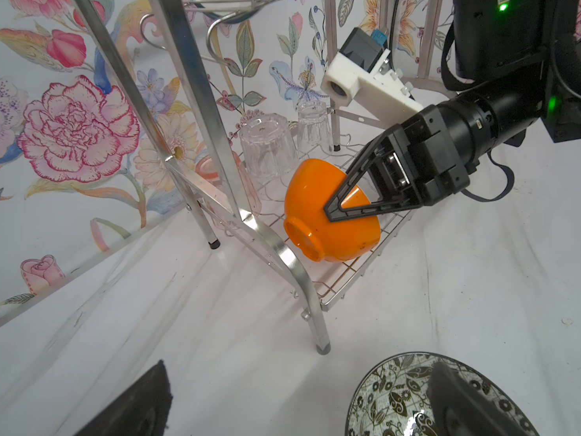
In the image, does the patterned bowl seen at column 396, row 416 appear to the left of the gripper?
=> No
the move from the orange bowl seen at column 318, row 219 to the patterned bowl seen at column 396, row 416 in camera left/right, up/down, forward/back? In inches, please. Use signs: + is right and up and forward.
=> (+2.3, -5.7, -1.8)
